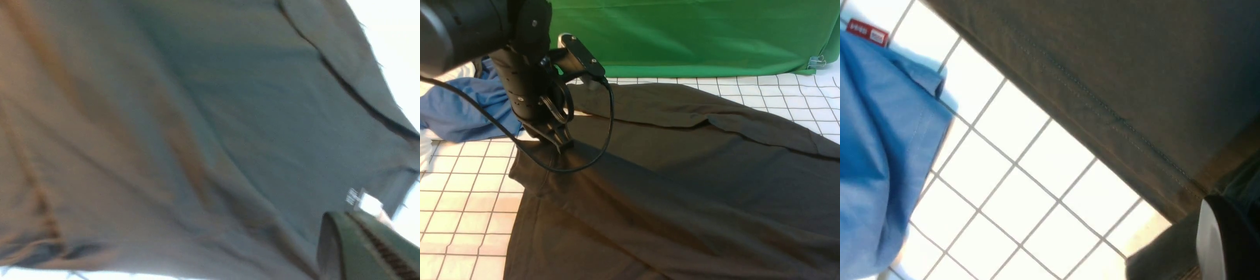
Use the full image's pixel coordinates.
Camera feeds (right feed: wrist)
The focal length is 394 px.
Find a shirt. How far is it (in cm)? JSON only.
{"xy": [1129, 52], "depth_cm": 22.5}
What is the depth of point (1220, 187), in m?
0.230
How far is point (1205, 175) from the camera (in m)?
0.232
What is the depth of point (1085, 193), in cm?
25.8
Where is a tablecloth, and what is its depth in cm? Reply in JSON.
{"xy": [1011, 201], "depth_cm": 27.1}
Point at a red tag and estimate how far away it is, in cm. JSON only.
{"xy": [866, 32], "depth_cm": 26.3}
